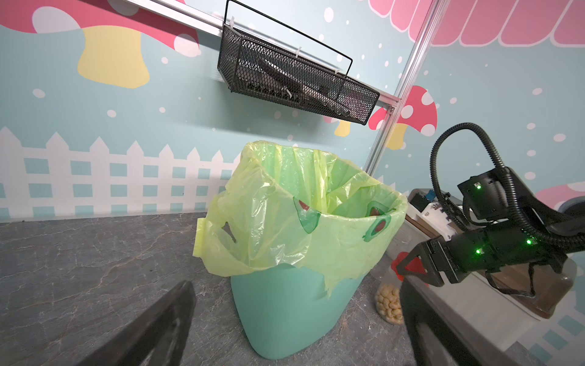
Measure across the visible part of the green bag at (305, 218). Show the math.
True span: about 24.2 cm
Opposite edges: (211, 202), (394, 234)
Span in pixels = sqrt((394 - 211)^2 + (234 - 202)^2) = 186 px
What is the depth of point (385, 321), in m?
0.43
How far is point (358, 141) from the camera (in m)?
0.83
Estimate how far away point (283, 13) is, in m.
0.50
